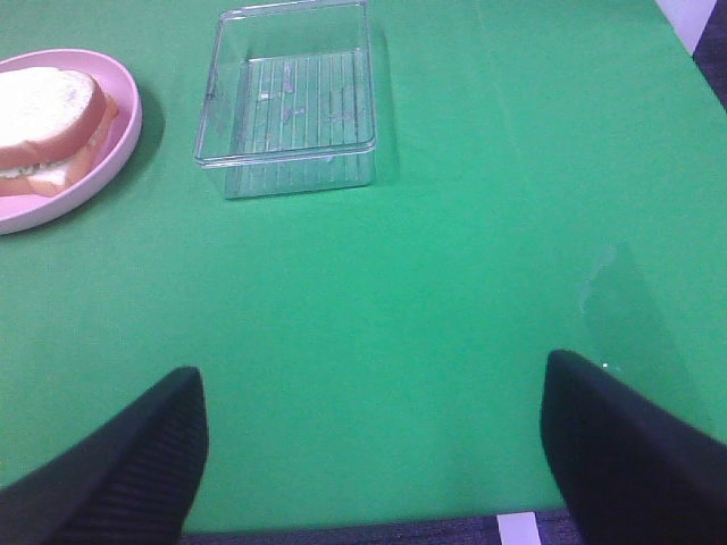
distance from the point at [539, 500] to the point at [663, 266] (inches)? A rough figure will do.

Approximately 7 inches.

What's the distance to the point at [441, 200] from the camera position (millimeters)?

Approximately 413 millimeters.

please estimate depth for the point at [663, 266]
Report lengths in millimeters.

Approximately 367 millimeters.

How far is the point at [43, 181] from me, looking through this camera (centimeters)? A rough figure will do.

Approximately 43 centimeters.

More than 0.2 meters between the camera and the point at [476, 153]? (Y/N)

Y.

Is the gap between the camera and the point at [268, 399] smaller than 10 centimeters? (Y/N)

N.

